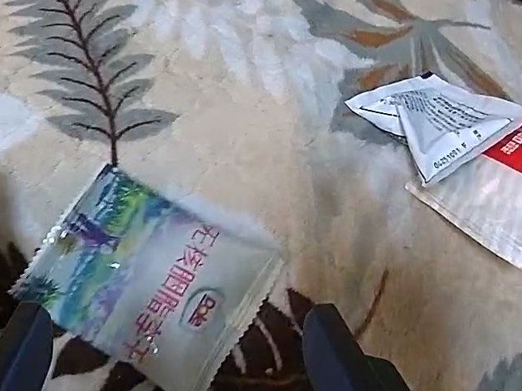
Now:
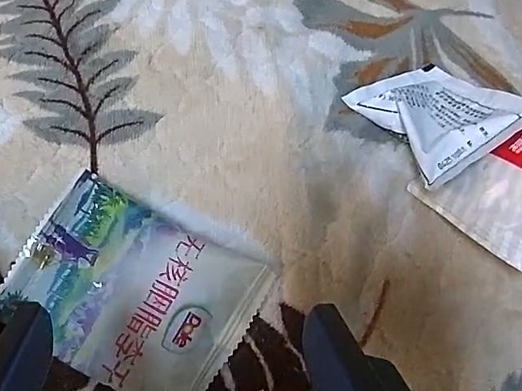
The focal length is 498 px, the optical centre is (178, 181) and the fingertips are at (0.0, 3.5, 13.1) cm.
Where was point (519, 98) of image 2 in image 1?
[511, 104]
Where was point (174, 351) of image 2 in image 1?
[190, 330]
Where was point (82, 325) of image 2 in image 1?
[103, 306]
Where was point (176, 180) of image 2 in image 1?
[191, 174]
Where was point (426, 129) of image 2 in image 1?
[423, 132]
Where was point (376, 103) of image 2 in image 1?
[377, 107]
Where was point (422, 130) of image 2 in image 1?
[420, 133]
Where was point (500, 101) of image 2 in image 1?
[494, 107]
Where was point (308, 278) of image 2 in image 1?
[313, 265]
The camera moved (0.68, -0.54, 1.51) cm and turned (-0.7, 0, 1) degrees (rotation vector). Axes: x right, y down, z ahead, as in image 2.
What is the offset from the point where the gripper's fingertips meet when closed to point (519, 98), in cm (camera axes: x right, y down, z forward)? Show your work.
Same point in image 1: (511, 104)
Lens distortion: too large to triangulate
Depth ≈ 18.2 cm
Right of the camera ≈ 15.2 cm
Down from the camera ≈ -3.7 cm
Offset = (right, down, depth) - fingertips = (15.2, -3.7, 18.2) - (0.0, 3.5, 13.1) = (15.2, -7.2, 5.1) cm
If I closed now, would that point be between the fingertips? no
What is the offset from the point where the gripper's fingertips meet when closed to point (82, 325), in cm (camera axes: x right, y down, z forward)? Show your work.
Same point in image 1: (103, 306)
Lens distortion: too large to triangulate
Depth ≈ 16.7 cm
Right of the camera ≈ -3.4 cm
Down from the camera ≈ 5.1 cm
Offset = (right, down, depth) - fingertips = (-3.4, 5.1, 16.7) - (0.0, 3.5, 13.1) = (-3.4, 1.6, 3.6) cm
If I closed now, would that point be between the fingertips? no
